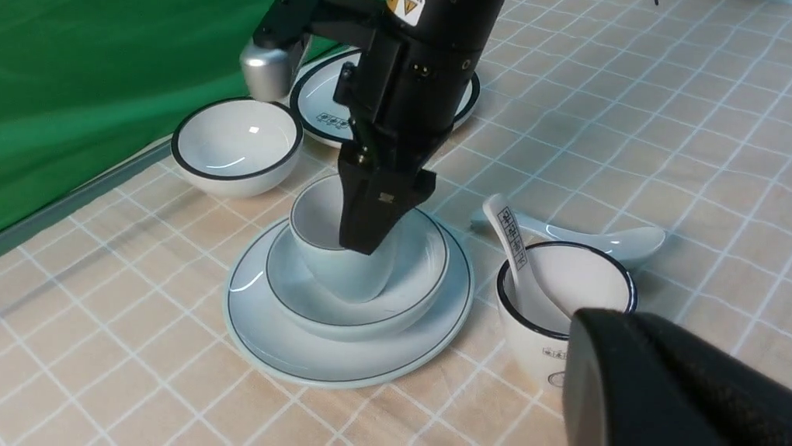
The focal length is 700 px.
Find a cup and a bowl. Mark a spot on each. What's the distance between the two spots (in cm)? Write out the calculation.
Cup: at (585, 281), depth ≈ 43.5 cm
Bowl: at (236, 140), depth ≈ 64.2 cm
Offset across the image ≈ 27.0 cm
Depth offset = 64.2 − 43.5 = 20.7 cm
Straight-line distance = √(offset across the image² + depth offset²) = √(27.0² + 20.7²) = 34.0 cm
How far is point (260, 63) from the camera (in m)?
0.347
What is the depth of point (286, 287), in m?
0.494
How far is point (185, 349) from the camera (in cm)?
49.8
